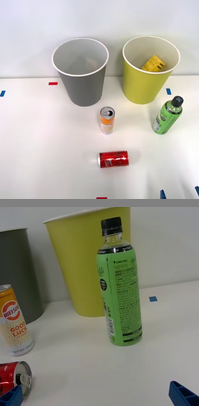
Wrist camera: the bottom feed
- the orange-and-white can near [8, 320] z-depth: 359 mm
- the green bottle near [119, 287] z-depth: 315 mm
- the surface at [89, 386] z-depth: 275 mm
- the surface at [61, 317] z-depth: 540 mm
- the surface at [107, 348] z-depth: 360 mm
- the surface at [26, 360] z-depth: 367 mm
